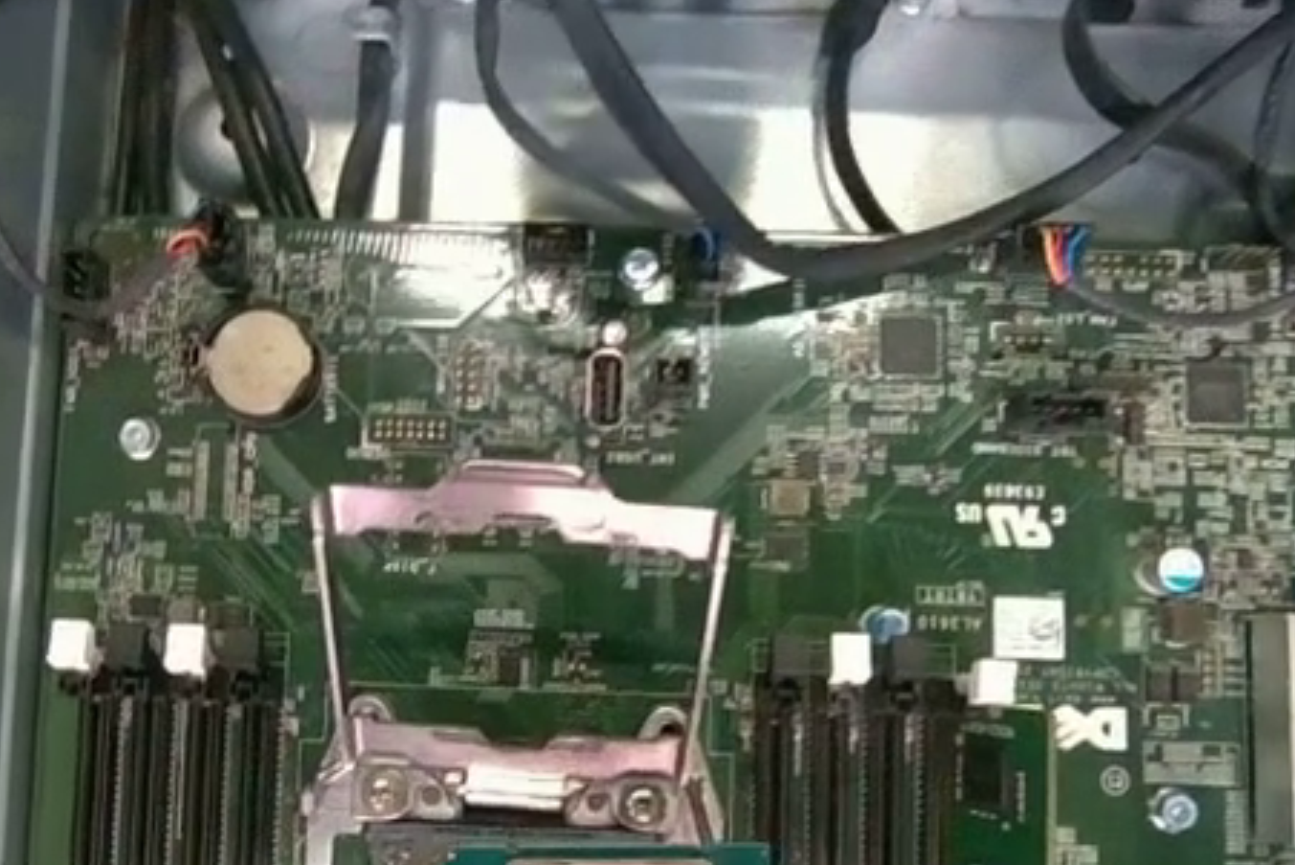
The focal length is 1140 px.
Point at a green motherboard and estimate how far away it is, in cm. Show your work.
Position in the image: (963, 469)
Endpoints: (58, 671), (1250, 671)
Span in pixels = 1250 − 58 = 1192 px
Physical span ≈ 21.6 cm
Distance = focal length × physical span / span in pixels = 1140 × 21.6 / 1192 = 20.7 cm
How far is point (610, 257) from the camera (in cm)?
22.0
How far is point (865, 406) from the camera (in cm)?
21.6
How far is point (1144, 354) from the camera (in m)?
0.215
